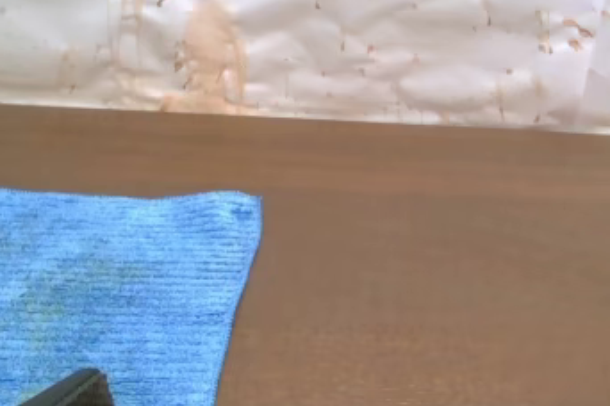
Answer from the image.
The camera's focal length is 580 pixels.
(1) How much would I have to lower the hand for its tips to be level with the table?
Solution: 17.0 centimeters
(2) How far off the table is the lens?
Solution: 24.9 centimeters
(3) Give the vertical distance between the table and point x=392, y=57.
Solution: 6.8 centimeters
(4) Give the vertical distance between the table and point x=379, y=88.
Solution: 3.4 centimeters
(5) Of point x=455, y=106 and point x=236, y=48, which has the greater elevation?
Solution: Point x=236, y=48
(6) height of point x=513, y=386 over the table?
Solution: 0.0 centimeters
